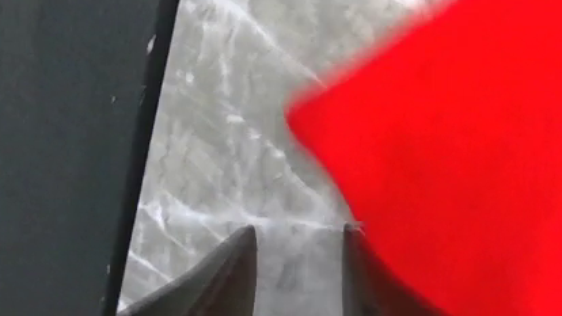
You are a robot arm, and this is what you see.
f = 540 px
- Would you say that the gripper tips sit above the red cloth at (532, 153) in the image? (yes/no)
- no
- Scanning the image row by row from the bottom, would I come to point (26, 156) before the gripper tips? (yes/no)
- no
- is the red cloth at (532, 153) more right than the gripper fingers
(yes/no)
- yes
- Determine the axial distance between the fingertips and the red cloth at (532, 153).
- 0.019 m
